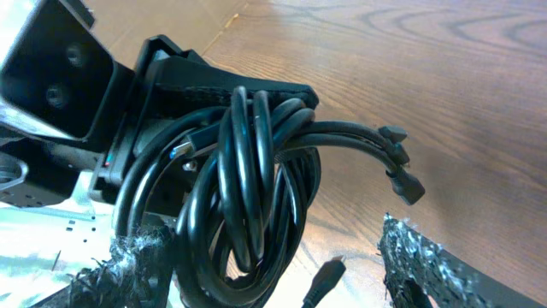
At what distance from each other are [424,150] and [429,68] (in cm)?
17.1

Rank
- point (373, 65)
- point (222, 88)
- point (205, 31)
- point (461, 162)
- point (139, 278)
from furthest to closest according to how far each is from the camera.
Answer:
point (205, 31), point (373, 65), point (461, 162), point (222, 88), point (139, 278)

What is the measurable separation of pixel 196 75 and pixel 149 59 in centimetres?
4.1

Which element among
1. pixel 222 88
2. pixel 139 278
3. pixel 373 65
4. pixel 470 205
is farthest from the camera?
pixel 373 65

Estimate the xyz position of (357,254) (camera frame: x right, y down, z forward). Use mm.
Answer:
(128, 151, 408)

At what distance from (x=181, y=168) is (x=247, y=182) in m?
0.061

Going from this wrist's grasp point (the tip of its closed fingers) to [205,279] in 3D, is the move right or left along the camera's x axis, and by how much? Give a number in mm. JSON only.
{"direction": "left", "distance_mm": 22}

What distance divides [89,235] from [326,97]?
0.489 m

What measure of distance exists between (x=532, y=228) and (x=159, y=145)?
42.5cm

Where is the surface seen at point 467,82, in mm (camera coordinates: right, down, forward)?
(325, -116, 455)

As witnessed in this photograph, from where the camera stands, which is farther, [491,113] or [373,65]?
[373,65]

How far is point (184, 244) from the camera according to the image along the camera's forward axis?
0.305ft

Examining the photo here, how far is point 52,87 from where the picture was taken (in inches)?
3.99

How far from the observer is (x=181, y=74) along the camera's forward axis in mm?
139

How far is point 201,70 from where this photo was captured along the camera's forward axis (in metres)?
0.138

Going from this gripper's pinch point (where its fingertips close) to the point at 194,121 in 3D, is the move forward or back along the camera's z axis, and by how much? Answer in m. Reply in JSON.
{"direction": "forward", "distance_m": 0.029}

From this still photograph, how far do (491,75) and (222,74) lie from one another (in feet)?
1.616

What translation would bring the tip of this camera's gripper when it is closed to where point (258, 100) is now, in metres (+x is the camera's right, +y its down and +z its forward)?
(-0.004, -0.054, 0.009)

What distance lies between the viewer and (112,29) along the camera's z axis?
0.810 meters

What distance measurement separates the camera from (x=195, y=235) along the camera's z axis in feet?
0.298

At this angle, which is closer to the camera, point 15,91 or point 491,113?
point 15,91

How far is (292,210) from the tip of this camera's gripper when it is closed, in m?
0.040

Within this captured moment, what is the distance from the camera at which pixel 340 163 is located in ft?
1.629

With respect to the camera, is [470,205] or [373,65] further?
[373,65]

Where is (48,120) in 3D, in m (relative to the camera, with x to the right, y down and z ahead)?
(-0.084, -0.012, 0.103)

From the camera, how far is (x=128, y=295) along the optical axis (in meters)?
0.066

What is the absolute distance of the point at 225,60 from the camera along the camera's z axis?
88.5 cm
